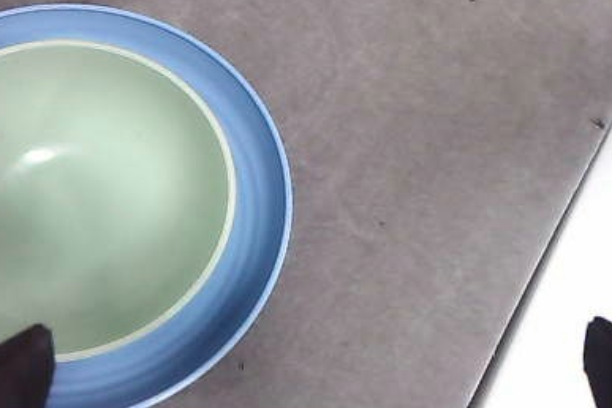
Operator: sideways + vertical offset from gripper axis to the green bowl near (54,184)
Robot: Left: 0.130 meters, then down: 0.058 meters.
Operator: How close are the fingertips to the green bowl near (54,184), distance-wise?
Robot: About 0.261 meters.
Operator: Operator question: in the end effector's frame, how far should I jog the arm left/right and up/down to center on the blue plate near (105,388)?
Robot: Left: 0.093 meters, then down: 0.123 meters.
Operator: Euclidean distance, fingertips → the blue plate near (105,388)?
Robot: About 0.214 meters.
